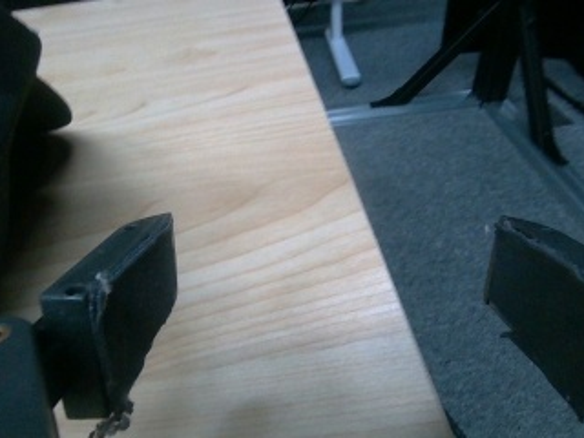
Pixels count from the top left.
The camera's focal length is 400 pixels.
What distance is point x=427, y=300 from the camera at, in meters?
Approx. 0.823 m
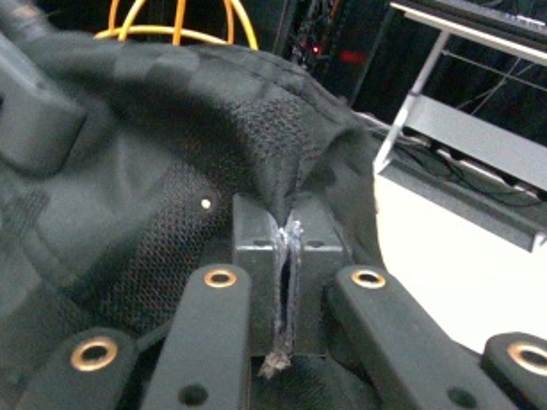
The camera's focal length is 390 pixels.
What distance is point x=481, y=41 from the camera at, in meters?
Approx. 1.079 m
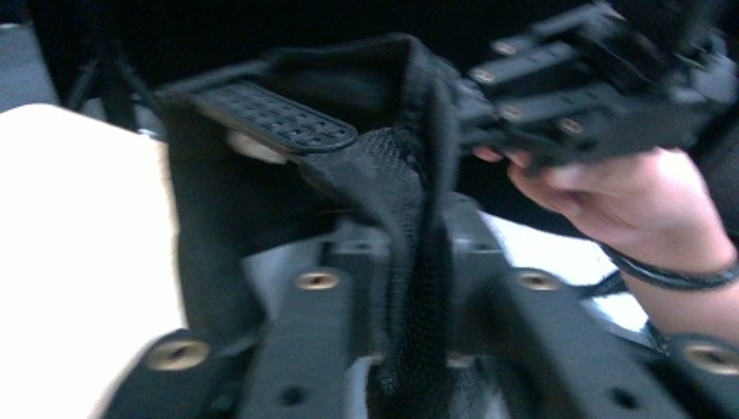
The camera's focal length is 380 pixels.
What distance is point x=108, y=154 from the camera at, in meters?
Approx. 0.460 m
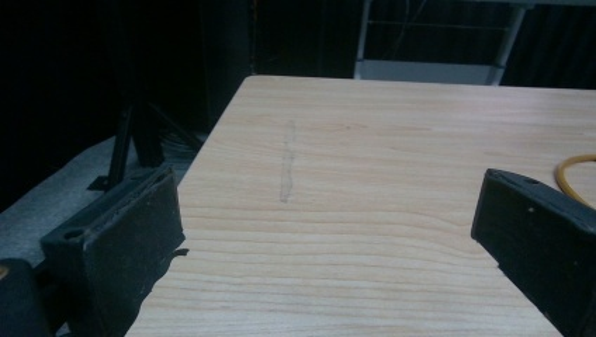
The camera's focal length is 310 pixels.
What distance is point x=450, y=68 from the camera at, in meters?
Approx. 1.628 m
